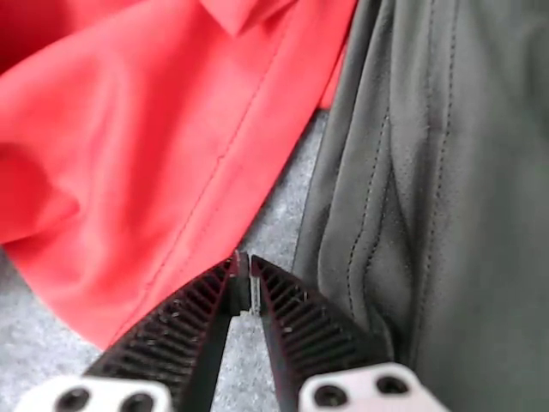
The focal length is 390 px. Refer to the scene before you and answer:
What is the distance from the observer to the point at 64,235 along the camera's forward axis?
125mm

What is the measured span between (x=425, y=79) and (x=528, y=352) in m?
0.091

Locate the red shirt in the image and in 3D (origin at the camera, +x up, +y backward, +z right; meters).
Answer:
(146, 145), at (0.015, -0.106, -0.032)

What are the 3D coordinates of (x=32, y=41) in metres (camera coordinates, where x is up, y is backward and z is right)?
(0.043, -0.105, -0.062)

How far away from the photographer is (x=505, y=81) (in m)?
0.113

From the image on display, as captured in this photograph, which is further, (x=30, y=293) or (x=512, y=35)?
(x=30, y=293)

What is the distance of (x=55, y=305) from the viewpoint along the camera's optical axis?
126mm

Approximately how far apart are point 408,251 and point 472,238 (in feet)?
0.062

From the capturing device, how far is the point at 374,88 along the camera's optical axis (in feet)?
0.388

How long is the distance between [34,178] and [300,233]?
0.083m

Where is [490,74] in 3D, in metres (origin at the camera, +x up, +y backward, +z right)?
(0.036, -0.113, 0.065)

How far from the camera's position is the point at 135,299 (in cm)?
12.4

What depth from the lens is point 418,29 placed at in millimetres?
115

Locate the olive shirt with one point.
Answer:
[437, 196]

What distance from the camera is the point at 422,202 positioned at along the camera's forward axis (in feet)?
0.394

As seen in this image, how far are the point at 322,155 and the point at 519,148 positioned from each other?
2.25 inches

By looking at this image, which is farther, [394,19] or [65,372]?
[65,372]

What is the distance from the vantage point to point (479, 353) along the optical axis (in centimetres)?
12.4

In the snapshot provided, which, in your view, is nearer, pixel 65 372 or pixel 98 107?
pixel 98 107
